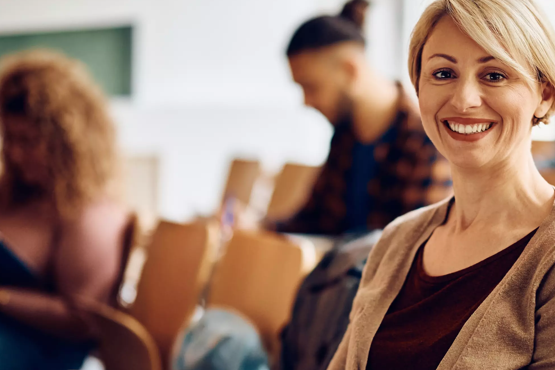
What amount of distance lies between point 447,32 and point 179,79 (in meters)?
6.33

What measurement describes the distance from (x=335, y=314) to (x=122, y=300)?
161 centimetres

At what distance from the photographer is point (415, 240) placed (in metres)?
1.60

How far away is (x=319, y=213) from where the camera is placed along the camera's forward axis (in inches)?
137

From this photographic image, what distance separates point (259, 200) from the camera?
659 centimetres

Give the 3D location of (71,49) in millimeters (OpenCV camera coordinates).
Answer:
(-1511, -1000, 7418)

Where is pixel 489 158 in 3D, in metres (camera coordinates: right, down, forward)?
(0.32, -0.04, 1.46)

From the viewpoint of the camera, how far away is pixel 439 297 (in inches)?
56.9

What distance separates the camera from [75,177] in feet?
10.7

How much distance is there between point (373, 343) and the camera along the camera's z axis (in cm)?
149

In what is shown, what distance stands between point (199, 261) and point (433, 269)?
1.64 meters

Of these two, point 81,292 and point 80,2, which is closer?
point 81,292

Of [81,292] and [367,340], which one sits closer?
[367,340]

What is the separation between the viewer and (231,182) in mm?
6221

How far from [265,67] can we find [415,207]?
514 centimetres

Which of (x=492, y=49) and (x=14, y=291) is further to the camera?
(x=14, y=291)

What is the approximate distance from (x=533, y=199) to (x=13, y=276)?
214cm

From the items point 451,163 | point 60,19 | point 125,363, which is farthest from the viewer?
point 60,19

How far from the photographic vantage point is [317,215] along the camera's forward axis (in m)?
3.48

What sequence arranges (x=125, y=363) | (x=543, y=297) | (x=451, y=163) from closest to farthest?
1. (x=543, y=297)
2. (x=451, y=163)
3. (x=125, y=363)

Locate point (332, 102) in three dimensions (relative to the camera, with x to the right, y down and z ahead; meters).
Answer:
(0.18, -0.27, 3.21)

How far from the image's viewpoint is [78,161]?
10.7ft

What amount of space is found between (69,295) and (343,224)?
942 millimetres
